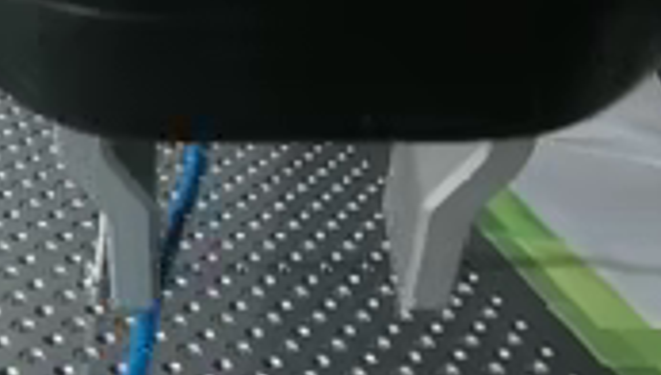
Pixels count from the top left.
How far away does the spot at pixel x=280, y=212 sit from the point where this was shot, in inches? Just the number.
22.0
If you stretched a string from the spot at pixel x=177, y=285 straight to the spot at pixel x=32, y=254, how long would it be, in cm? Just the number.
6.2
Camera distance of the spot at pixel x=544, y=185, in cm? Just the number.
67.0
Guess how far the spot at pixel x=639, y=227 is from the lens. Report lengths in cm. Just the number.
65.2
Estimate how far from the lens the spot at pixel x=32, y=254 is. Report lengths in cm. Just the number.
47.2
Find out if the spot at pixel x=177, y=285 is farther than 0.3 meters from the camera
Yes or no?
Yes.
